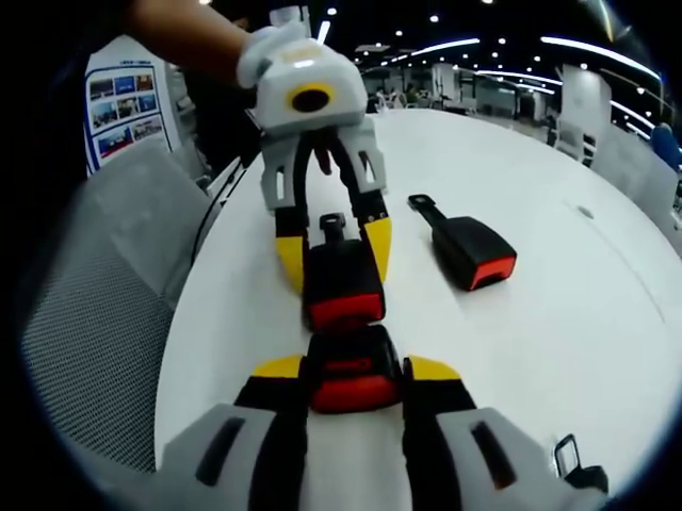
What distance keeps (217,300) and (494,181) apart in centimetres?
42.0

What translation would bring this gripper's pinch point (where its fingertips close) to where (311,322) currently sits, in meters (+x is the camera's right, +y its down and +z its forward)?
(-0.027, -0.024, 0.008)

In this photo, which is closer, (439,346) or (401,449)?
(401,449)

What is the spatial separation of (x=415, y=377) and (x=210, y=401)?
0.135 meters

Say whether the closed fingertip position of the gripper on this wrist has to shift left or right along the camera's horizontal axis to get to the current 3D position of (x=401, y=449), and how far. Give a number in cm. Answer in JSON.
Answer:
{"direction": "right", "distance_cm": 2.3}

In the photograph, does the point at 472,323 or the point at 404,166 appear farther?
the point at 404,166

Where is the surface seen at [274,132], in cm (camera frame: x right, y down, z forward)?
(-5.4, -9.3, 13.8)

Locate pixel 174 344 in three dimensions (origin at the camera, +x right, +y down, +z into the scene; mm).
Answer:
(-156, 75, 145)

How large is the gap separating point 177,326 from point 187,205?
20.9cm

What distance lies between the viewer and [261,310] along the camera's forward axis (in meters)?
0.168

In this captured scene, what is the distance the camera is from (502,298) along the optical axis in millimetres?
144

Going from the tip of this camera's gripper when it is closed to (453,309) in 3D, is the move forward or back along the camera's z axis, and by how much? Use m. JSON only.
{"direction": "forward", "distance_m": 0.021}

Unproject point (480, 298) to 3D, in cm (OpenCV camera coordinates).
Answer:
(10.0, 2.9, 14.9)

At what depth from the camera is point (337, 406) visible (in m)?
0.096

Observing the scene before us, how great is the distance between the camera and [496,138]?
55.4 centimetres

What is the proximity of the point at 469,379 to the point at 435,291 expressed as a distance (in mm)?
73

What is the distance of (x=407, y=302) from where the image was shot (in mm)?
157

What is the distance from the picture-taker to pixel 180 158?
4.614 ft

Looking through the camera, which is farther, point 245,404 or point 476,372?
point 476,372

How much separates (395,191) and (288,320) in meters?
0.223

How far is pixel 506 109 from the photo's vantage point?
356.5cm

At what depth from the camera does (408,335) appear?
13.8 cm

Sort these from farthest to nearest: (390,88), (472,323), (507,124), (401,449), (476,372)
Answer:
1. (390,88)
2. (507,124)
3. (472,323)
4. (476,372)
5. (401,449)

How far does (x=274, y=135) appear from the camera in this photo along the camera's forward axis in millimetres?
146

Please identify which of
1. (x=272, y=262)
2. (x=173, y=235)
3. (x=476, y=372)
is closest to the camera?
(x=476, y=372)

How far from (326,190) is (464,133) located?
1.964 ft

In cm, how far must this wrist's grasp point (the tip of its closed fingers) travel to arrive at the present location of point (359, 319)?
2.7
